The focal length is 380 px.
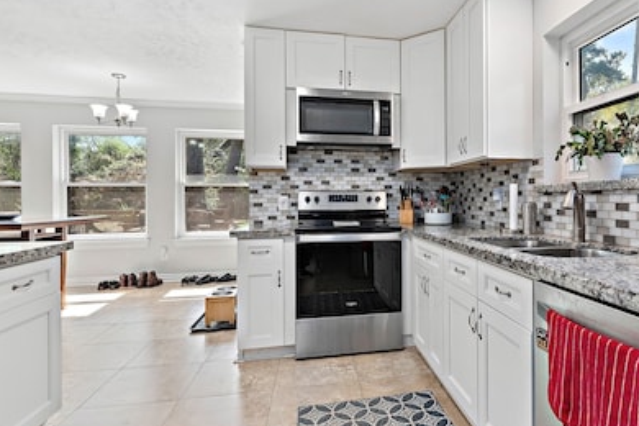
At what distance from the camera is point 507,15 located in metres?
2.01

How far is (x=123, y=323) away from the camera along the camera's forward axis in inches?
150

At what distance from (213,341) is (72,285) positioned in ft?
10.2

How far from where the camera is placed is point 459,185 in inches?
123

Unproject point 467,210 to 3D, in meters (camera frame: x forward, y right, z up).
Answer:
(2.95, 1.26, 0.02)

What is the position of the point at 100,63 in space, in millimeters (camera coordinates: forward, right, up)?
(4035, -2010, 1459)

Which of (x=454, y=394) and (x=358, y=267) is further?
(x=358, y=267)

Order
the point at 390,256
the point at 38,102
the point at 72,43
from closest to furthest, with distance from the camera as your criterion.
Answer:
the point at 390,256 < the point at 72,43 < the point at 38,102

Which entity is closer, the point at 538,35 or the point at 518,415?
the point at 518,415

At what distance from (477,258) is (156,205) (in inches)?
187

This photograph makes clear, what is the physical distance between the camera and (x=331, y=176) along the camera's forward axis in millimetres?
3207

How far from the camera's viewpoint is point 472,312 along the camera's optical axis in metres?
1.63

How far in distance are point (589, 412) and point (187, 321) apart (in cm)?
344

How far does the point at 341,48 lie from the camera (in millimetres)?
2876

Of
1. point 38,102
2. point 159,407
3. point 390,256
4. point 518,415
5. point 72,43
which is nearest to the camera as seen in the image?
point 518,415

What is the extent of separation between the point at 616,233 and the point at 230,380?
2.31 metres

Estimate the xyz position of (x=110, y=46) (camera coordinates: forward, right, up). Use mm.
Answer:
(3571, -1709, 1439)

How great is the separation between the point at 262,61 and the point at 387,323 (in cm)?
213

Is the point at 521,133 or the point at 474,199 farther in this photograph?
the point at 474,199

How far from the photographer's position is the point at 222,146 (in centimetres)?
551

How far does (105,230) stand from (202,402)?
4.00 meters

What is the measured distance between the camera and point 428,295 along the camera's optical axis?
7.52 ft

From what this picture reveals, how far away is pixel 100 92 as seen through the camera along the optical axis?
5.17 m
